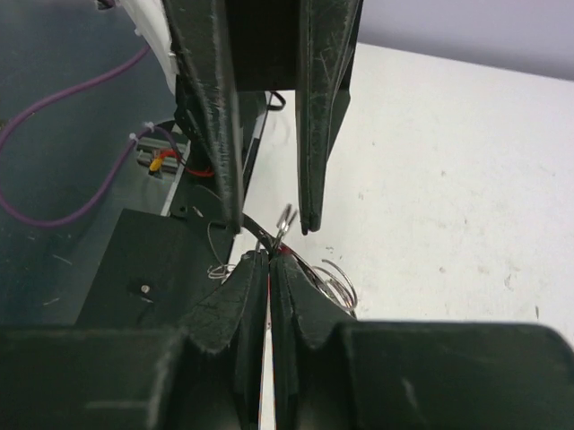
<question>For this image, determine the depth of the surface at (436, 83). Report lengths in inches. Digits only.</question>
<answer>23.3</answer>
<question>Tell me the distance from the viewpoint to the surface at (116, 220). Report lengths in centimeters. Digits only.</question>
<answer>44.0</answer>
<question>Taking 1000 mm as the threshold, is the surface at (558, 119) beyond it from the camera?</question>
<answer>No</answer>
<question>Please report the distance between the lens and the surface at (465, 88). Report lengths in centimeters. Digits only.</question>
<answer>59.4</answer>
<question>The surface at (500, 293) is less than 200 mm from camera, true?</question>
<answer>No</answer>
